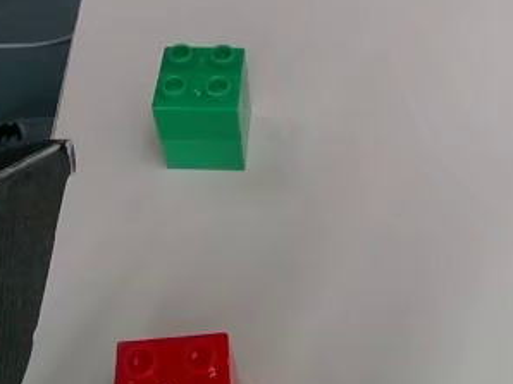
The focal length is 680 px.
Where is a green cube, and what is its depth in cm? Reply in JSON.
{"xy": [202, 95], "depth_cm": 23.7}
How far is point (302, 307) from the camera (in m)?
0.23
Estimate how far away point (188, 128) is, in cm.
24.1
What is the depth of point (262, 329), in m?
0.22
